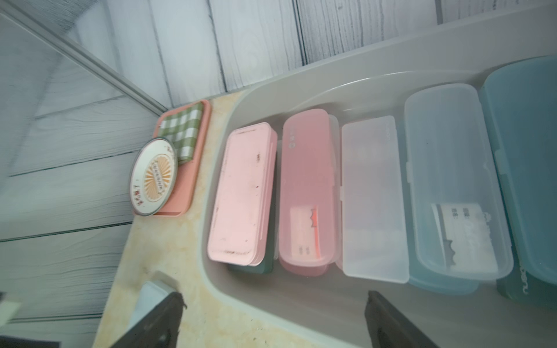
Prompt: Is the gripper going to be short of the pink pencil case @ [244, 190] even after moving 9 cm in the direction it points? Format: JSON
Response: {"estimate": true}

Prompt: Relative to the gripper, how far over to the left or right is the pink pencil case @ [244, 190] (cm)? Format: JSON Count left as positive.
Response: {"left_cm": 4.6}

